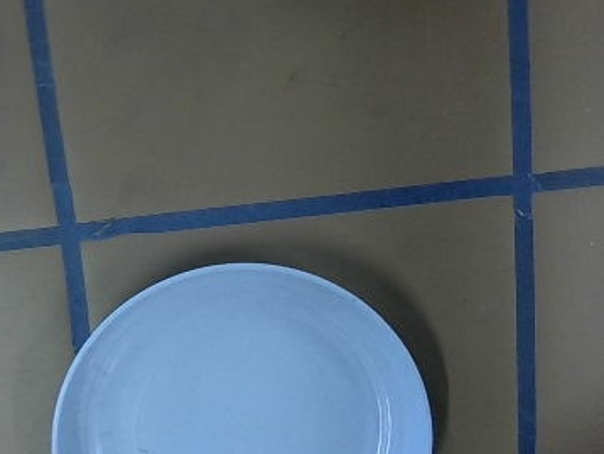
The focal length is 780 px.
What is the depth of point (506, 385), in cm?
42.3
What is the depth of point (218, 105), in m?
0.395
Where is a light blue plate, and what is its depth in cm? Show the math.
Position in the image: (243, 443)
Opposite edges: (53, 440), (431, 440)
Span in pixels = 431 - 53 = 378 px
Actual span ≈ 19.8 cm
Depth = focal length * actual span / span in pixels = 780 * 19.8 / 378 = 40.9 cm
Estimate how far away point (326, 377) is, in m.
0.420
